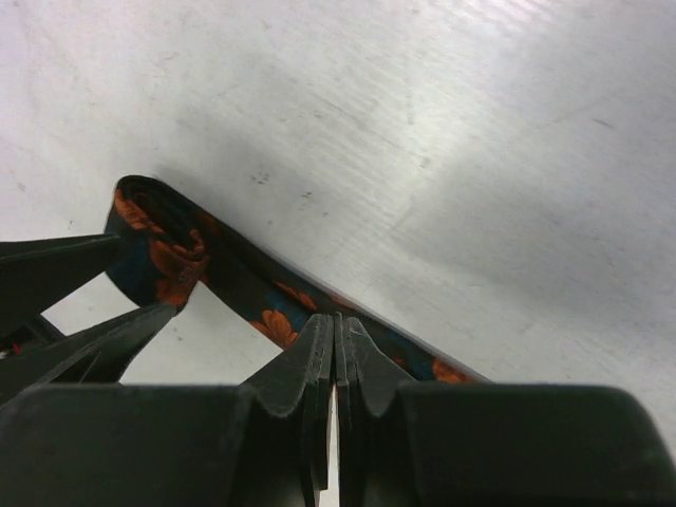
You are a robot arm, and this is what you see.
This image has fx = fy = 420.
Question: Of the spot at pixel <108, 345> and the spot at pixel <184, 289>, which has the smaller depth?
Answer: In this photo, of the spot at pixel <108, 345> and the spot at pixel <184, 289>, the one closer to the camera is the spot at pixel <108, 345>.

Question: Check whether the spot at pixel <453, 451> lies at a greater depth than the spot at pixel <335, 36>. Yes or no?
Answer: No

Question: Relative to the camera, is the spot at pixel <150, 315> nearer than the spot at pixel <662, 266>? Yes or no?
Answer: No

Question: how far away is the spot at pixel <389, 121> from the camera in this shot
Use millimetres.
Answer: The spot at pixel <389, 121> sits 162 millimetres from the camera.

